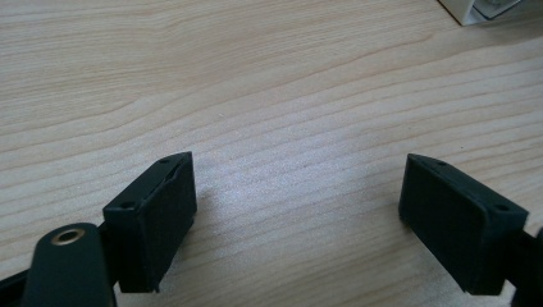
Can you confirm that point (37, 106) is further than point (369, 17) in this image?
No

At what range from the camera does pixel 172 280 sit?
3.56 inches

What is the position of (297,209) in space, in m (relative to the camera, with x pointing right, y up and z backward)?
(0.010, -0.021, -0.102)

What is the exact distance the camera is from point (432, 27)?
15.4cm

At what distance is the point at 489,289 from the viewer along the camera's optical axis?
5.8 cm

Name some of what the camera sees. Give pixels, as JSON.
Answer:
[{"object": "organiser", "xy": [478, 10]}]

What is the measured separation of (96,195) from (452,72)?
0.170m

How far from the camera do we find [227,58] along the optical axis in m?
0.140

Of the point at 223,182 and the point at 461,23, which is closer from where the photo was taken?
the point at 223,182

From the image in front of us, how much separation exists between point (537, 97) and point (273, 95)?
0.124m

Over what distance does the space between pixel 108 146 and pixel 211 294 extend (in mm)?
73

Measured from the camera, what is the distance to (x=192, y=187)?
0.285 ft

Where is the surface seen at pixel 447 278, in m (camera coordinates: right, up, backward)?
(0.059, -0.042, -0.091)

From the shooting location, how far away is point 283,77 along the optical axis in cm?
13.4

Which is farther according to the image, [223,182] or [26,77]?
[26,77]

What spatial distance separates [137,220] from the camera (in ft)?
0.201

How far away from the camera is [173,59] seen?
140 mm

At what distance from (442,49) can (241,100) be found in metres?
0.110
